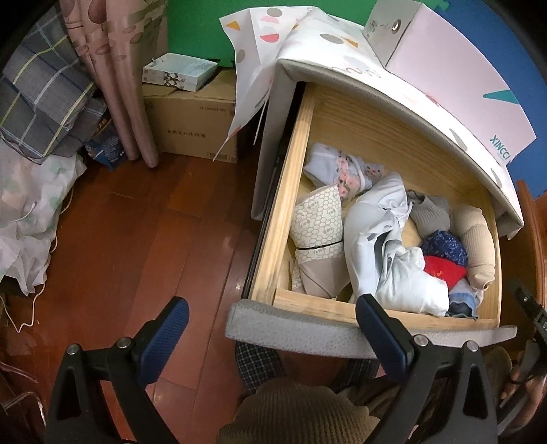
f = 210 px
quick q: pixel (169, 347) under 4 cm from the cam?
no

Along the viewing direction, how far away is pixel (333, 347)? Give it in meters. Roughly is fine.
0.10

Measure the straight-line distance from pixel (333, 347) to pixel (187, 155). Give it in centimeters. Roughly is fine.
67

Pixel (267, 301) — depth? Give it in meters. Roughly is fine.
0.14

